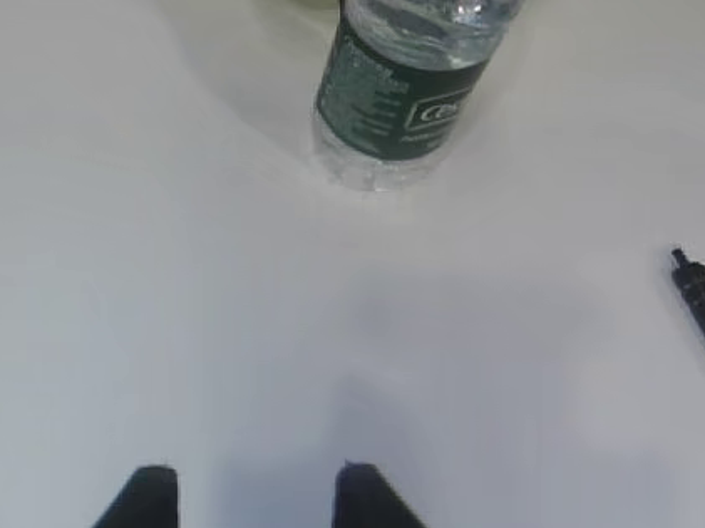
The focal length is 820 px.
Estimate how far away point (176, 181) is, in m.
0.358
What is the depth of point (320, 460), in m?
0.312
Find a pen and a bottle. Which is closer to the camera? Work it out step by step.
Pen: pixel (700, 289), depth: about 35.2 cm
Bottle: pixel (432, 0), depth: about 26.7 cm
Depths: 26.7 < 35.2
Answer: bottle
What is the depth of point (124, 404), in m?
0.314
